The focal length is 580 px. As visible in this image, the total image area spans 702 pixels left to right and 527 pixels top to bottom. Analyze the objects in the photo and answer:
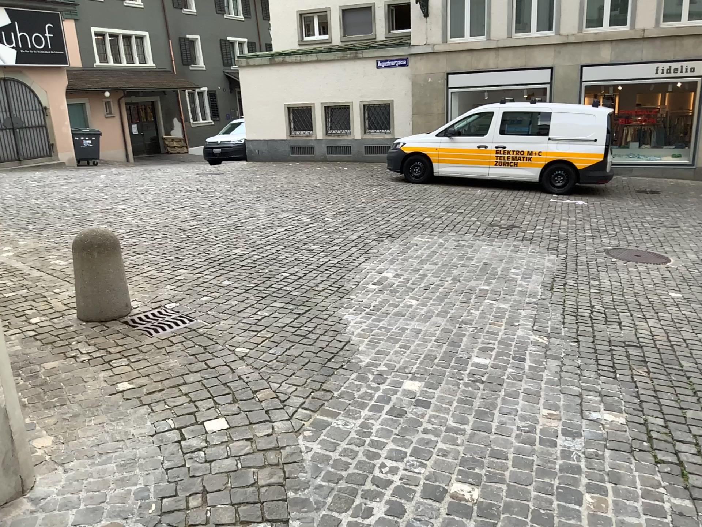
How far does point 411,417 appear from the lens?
122 inches

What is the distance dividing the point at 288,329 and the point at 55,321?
5.77 feet

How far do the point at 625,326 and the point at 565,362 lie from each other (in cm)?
108

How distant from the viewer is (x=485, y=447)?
9.29 feet

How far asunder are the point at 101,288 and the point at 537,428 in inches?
127

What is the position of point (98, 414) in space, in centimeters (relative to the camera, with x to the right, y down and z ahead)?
(-128, 79, 305)

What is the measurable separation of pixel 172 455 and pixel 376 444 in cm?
95

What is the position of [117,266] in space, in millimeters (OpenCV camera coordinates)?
(-1739, 19, 4469)

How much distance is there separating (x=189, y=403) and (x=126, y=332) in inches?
49.5

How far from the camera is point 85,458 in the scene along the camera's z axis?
2.64 meters

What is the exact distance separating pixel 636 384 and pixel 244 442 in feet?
7.95

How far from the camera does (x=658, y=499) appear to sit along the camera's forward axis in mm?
2484

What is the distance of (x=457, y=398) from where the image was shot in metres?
3.33

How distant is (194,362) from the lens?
3678 millimetres

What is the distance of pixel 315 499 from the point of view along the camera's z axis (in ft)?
7.89

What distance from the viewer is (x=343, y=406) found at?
317 cm

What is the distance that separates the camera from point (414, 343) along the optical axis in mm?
4098

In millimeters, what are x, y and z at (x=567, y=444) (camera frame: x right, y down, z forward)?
(1096, 890, 2875)

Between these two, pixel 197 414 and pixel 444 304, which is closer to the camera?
pixel 197 414
